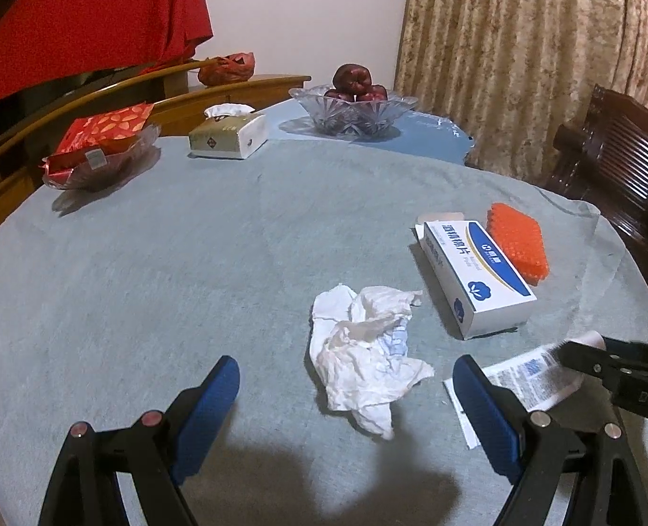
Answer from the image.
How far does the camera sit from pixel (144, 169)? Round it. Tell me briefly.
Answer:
Relative to the camera, pixel (144, 169) sits at a depth of 44cm.
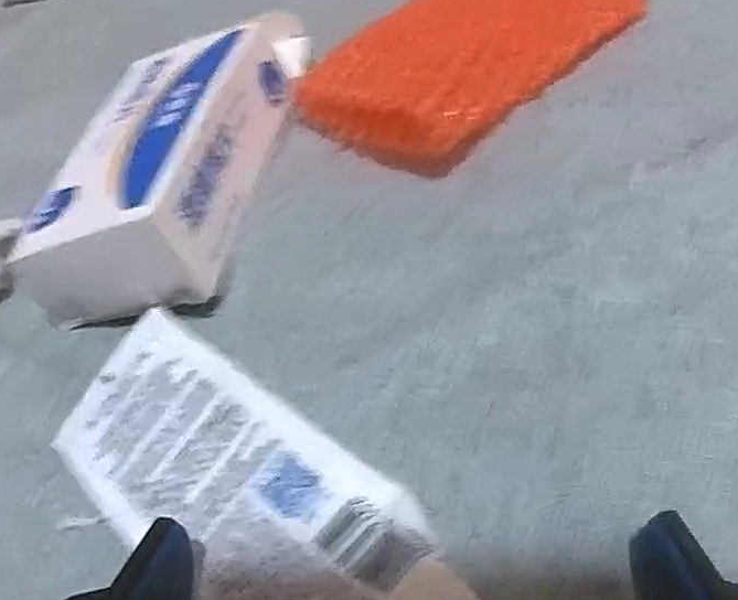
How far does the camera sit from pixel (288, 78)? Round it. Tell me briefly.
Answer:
Relative to the camera, pixel (288, 78) sits at a depth of 23cm.
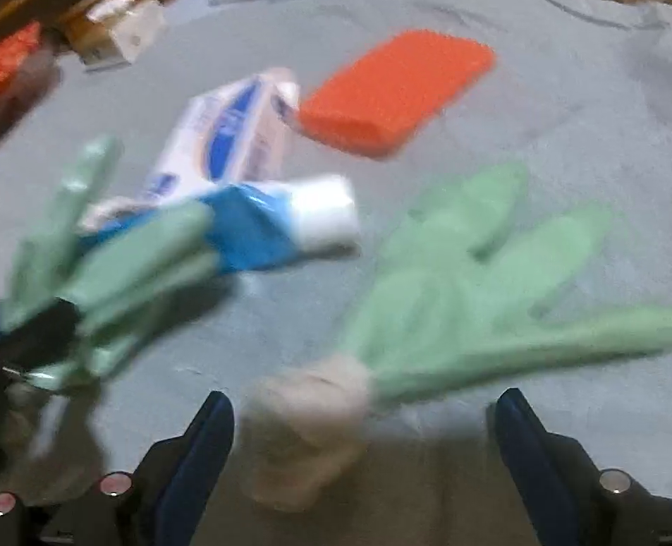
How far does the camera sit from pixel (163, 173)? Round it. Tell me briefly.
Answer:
Relative to the camera, pixel (163, 173) sits at a depth of 19cm.
